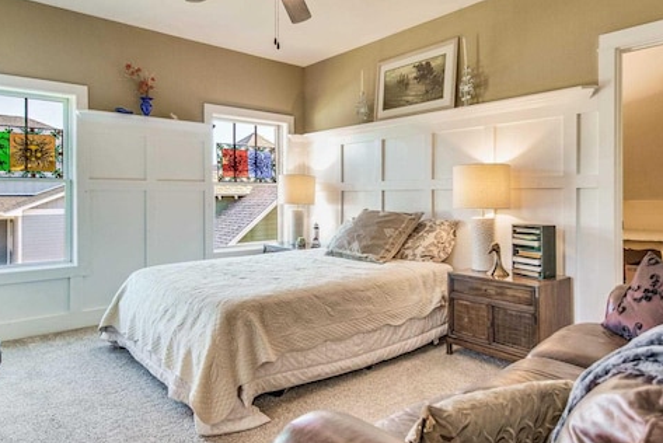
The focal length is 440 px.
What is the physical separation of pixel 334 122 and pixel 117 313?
3.04 metres

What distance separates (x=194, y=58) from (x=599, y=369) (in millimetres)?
4817

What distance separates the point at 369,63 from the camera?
4.69 meters

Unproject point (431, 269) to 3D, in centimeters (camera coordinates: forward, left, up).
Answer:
(335, -77, -37)

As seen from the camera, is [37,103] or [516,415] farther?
[37,103]

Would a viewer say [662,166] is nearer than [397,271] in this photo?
No

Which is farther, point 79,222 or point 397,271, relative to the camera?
point 79,222

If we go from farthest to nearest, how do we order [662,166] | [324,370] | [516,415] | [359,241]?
[662,166], [359,241], [324,370], [516,415]

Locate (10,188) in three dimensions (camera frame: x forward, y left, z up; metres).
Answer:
(3.89, 2.75, 0.28)

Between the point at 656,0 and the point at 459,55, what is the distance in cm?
148

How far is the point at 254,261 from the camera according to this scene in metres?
3.66

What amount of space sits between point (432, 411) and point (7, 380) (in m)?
3.10

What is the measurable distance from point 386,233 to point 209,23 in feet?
8.51

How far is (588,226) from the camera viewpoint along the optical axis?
2.99m

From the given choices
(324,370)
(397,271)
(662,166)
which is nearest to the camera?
(324,370)

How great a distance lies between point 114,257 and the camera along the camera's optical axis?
4.23m

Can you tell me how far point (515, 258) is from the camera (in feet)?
10.3

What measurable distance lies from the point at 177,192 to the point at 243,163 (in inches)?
35.4

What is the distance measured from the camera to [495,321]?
9.70 feet

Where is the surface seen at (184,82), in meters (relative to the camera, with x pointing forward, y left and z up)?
(4.62, 1.52, 1.45)

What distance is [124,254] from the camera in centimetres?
428

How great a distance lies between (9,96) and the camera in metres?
3.85

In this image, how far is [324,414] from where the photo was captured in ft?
3.41
